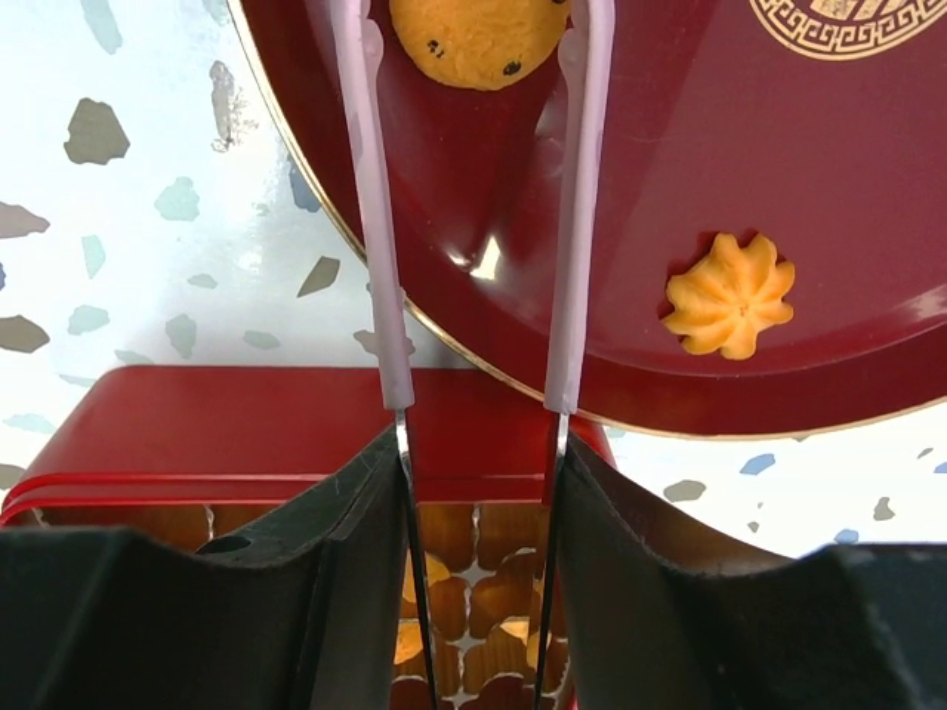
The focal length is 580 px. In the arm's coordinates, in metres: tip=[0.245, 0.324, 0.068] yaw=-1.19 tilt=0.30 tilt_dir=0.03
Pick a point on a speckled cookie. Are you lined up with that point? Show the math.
Speckled cookie: pixel (475, 37)
Where the gripper would land: (470, 368)
Error right in the picture ≈ 0.004 m
Error up in the picture ≈ 0.086 m
Picture right, in the arm's axes = (cos(yaw), sin(yaw)) = (cos(-1.19), sin(-1.19)) = (0.372, -0.928)
Picture up, in the arm's axes = (-sin(yaw), cos(yaw)) = (0.928, 0.372)
Move = error right × picture right + error up × picture up = 0.004 × (0.372, -0.928) + 0.086 × (0.928, 0.372) = (0.081, 0.028) m
New position = tip + move = (0.245, 0.324) + (0.081, 0.028) = (0.326, 0.352) m
Distance to move = √(0.081² + 0.028²) = 0.086 m
Lined up (within 0.02 m)? 0.086 ≥ 0.02, so no
